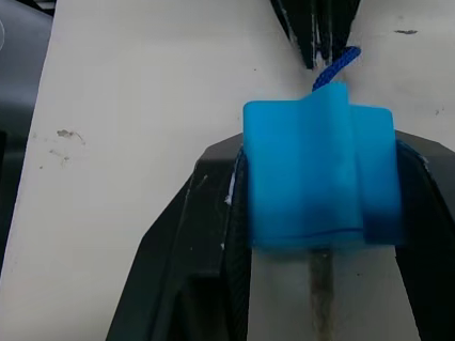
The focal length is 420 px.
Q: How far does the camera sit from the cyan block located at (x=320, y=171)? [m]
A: Depth: 0.08 m.
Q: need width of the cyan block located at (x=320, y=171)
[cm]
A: Probably around 3 cm.
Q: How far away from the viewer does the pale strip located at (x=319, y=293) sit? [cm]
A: About 9 cm from the camera.
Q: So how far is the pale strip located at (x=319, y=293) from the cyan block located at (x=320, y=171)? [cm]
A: That's roughly 3 cm.
